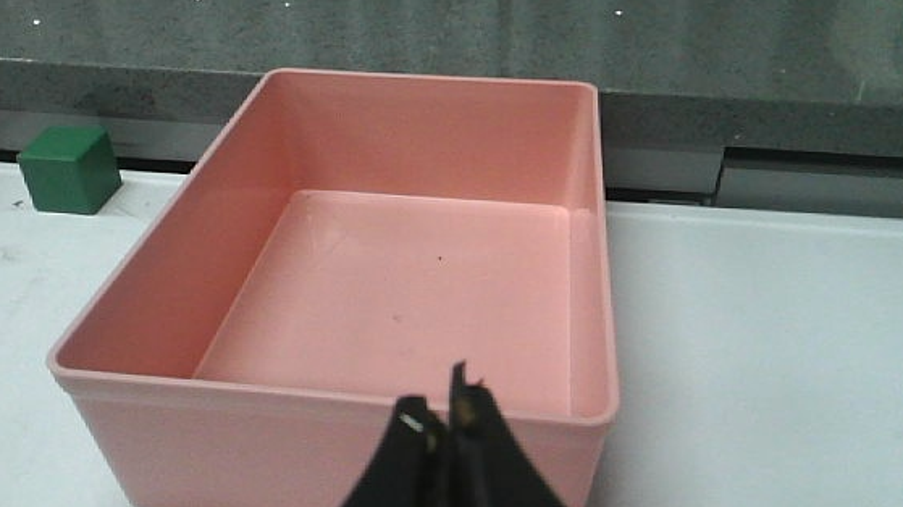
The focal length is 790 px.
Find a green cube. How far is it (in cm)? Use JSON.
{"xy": [68, 165], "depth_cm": 58.4}
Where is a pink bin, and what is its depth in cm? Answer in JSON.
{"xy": [377, 230], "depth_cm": 58.1}
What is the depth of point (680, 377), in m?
0.464
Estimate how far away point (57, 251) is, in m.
0.574
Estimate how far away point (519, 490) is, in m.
0.085
